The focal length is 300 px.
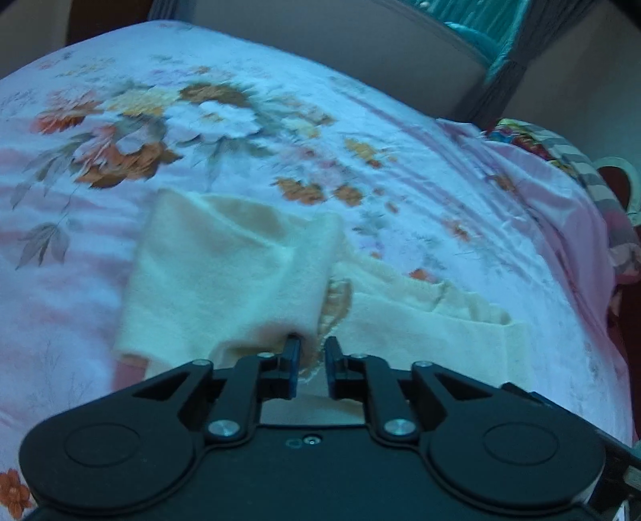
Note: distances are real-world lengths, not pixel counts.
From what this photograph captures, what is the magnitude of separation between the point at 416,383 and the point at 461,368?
0.682ft

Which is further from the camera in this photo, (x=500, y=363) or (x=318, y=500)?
(x=500, y=363)

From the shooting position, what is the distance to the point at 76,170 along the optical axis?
219 mm

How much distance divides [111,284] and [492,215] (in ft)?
2.17

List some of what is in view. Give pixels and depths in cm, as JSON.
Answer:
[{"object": "floral bedsheet", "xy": [160, 120], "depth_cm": 30.9}, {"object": "cream knitted sweater", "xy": [421, 316], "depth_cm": 27.4}]

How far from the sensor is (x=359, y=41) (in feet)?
4.04

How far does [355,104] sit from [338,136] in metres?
0.26

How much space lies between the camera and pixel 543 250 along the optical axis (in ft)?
1.86

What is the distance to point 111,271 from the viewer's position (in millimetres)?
184

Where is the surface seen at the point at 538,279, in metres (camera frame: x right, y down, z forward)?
(0.456, 0.016, 0.480)

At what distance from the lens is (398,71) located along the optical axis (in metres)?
1.33

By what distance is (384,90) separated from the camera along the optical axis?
55.69 inches

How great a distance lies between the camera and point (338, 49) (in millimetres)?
1271

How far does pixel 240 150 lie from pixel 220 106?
0.425 ft

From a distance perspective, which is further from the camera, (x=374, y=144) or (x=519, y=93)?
(x=519, y=93)

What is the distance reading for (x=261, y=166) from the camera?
1.051ft

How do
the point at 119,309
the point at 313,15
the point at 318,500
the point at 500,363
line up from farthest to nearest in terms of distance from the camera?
the point at 313,15 → the point at 500,363 → the point at 119,309 → the point at 318,500

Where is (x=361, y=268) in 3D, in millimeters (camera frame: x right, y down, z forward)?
(46, -3, 285)
